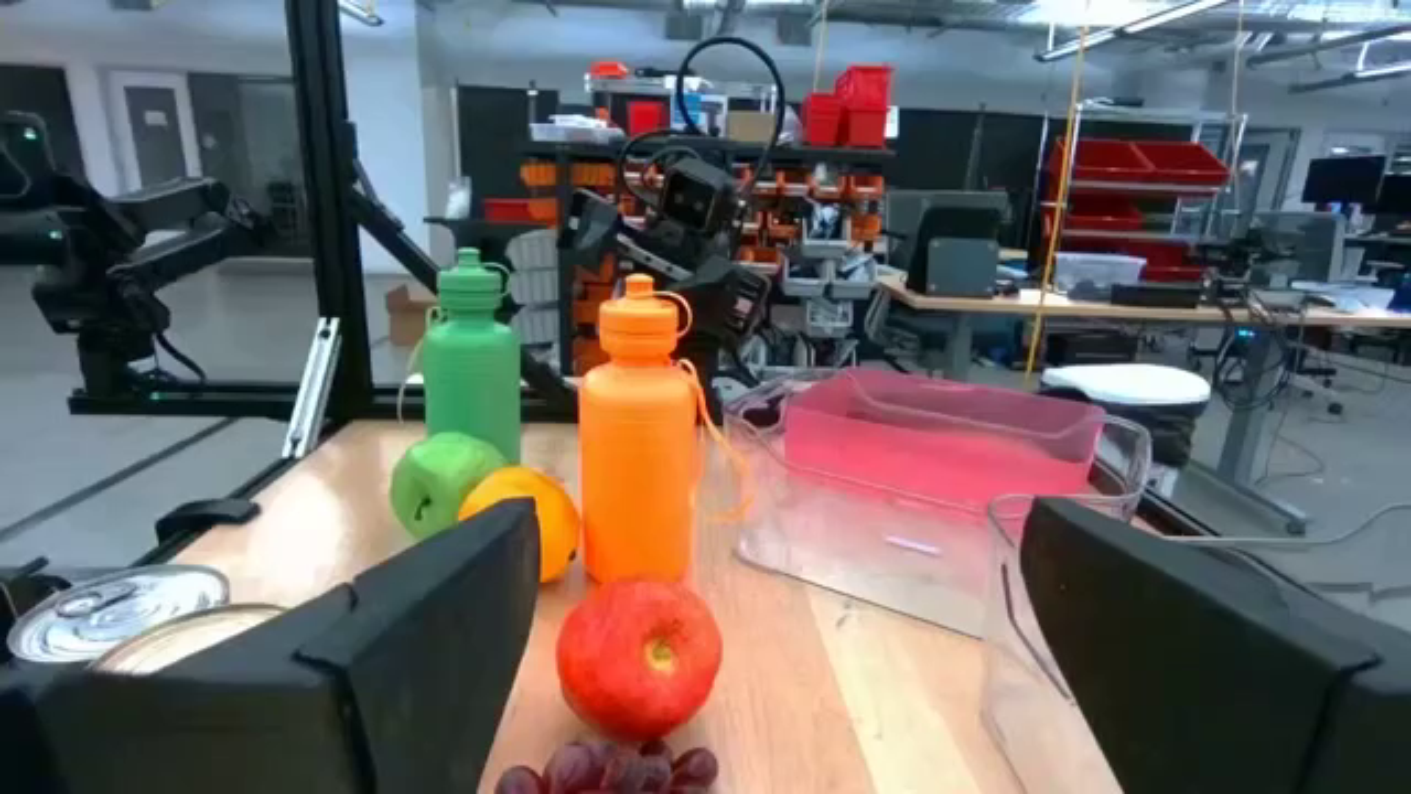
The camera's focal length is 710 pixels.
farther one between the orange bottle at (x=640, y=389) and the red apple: orange bottle
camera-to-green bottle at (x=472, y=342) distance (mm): 500
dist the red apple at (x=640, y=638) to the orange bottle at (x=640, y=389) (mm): 141
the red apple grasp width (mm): 70
